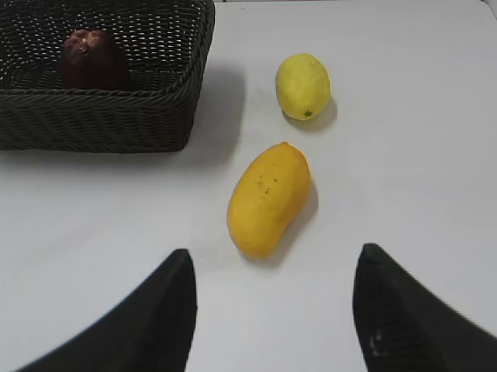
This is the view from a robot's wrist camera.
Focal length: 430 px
| distance between the mango near [268, 198] and the lemon near [304, 85] | 14.8 cm |
| the lemon_width | 5.8 cm |
| farther item, the mango vs the lemon | the lemon |
